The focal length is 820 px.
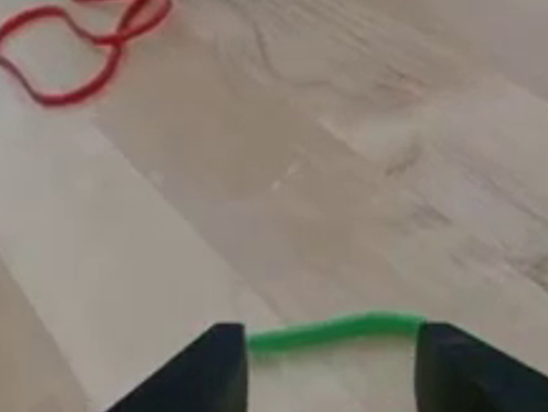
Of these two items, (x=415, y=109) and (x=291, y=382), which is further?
(x=415, y=109)

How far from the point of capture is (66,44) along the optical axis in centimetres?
30.0

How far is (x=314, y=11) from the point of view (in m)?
0.277

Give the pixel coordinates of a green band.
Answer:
[327,337]

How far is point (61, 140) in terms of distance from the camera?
26.1cm

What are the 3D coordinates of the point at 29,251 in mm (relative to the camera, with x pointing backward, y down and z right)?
(-229, 13, -69)

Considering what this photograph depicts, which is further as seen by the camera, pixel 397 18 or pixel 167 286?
pixel 397 18

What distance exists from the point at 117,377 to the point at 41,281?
4.3 cm

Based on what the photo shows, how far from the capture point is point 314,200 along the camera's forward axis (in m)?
0.217

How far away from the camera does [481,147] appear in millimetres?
216

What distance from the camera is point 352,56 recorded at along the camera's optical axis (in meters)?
0.255

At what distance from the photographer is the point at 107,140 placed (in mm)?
255

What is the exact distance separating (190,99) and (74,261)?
67mm

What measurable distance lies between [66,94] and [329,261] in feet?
0.407

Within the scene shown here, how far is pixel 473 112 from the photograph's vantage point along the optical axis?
225 mm

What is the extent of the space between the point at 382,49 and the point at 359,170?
53 mm

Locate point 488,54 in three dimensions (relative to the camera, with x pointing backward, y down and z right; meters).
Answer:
(-0.240, -0.044, 0.062)

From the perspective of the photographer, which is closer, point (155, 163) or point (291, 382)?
point (291, 382)
